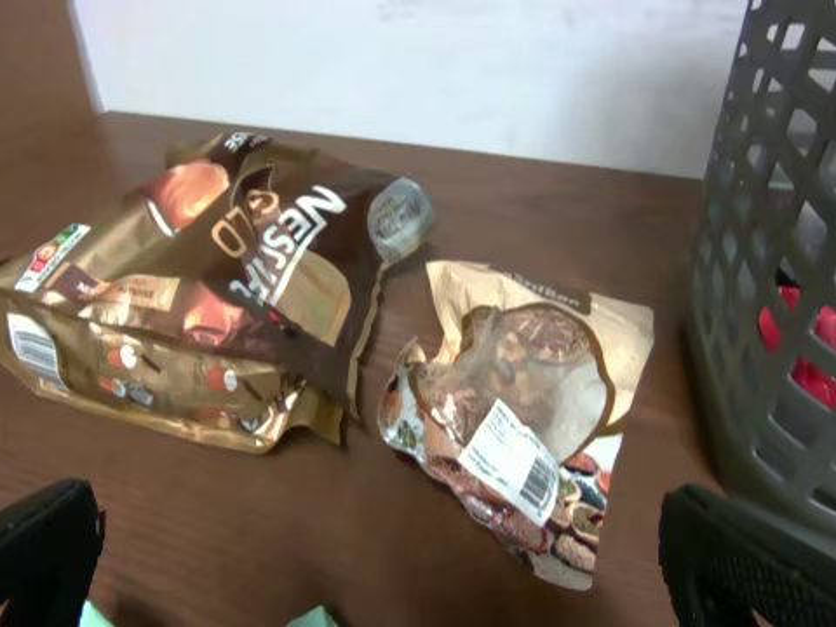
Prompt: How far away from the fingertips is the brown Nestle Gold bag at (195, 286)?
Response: 8.2 in

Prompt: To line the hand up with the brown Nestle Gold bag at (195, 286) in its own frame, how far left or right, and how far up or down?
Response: left 3.5 in and down 1.5 in

